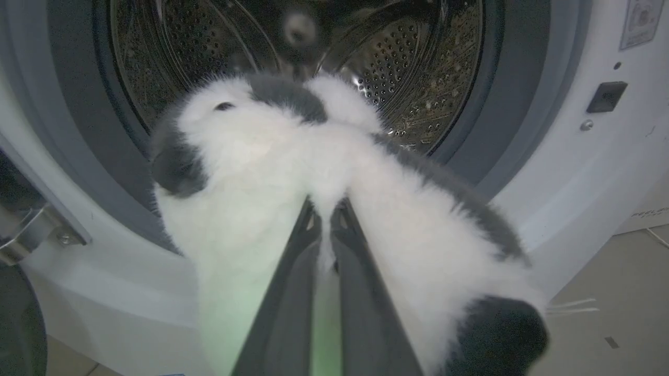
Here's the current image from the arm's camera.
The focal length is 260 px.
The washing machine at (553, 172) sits 8 inches from the camera.
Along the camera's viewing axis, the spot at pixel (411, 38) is 20 inches out.
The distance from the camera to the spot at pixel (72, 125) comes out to 6 inches.
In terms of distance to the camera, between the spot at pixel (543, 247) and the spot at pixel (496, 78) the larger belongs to the spot at pixel (543, 247).
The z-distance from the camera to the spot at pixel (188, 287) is 10 inches.
